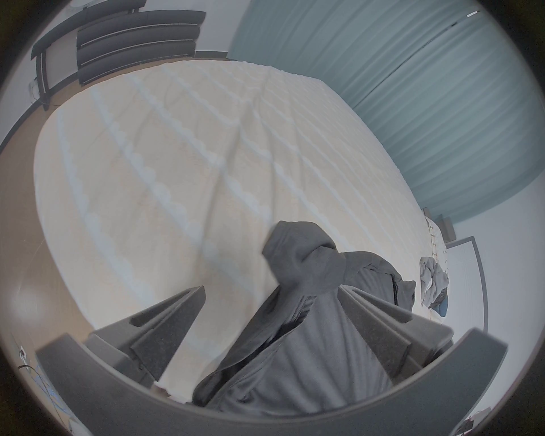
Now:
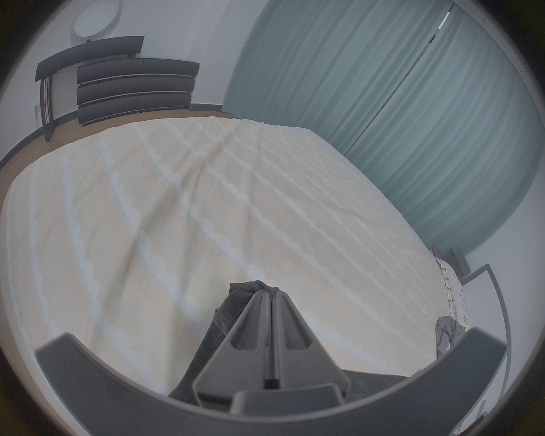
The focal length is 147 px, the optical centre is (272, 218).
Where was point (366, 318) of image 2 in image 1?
[369, 213]
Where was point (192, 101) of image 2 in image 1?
[197, 49]
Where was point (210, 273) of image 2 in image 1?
[284, 155]
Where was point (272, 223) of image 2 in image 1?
[309, 139]
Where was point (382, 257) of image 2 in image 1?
[378, 185]
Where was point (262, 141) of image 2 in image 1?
[289, 86]
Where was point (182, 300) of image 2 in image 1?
[272, 164]
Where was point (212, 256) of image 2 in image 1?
[282, 146]
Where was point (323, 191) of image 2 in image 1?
[337, 130]
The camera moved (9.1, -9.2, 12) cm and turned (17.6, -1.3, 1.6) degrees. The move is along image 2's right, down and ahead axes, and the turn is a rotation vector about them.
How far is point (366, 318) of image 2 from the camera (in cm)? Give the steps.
In image 1: (369, 213)
Lens distortion: too large to triangulate
Depth by eye ≈ 19.5 cm
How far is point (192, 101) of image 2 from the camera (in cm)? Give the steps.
In image 1: (197, 49)
Lens distortion: too large to triangulate
Depth by eye ≈ 132.4 cm
